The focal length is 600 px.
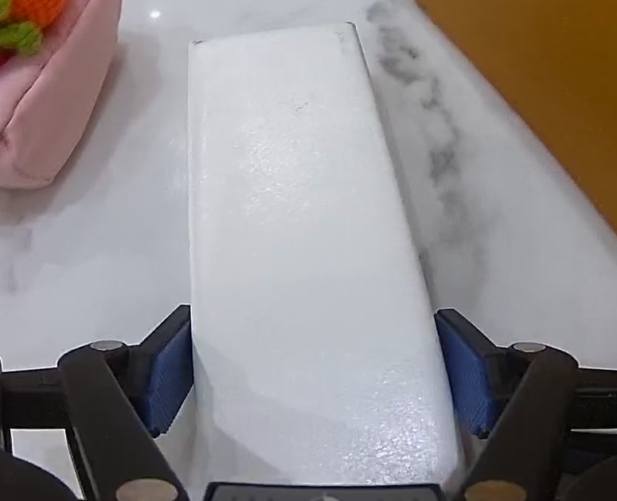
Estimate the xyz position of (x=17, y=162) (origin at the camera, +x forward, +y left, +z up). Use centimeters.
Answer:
(16.5, 8.9, 2.5)

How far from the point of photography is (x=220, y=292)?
0.13 meters

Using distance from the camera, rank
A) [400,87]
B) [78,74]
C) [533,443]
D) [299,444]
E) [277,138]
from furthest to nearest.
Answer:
[400,87]
[78,74]
[277,138]
[299,444]
[533,443]

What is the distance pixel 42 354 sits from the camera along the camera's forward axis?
16.2cm

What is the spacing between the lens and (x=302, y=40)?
16.9 cm

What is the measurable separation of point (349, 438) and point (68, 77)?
0.465 feet

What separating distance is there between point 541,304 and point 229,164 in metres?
0.10

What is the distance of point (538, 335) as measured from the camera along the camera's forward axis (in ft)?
0.55

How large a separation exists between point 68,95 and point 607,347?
0.622ft

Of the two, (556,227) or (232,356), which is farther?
(556,227)

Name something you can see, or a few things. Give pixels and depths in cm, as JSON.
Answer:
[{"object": "white box", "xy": [299, 220], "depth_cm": 14.0}]

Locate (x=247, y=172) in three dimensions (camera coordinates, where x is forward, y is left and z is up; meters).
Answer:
(0.147, 0.015, 0.019)

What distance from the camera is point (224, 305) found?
0.13 metres

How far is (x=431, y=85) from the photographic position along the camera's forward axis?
215mm

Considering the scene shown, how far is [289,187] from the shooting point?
0.473 ft

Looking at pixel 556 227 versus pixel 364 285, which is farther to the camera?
pixel 556 227

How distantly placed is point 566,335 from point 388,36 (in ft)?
0.45

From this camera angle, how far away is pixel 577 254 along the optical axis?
179mm
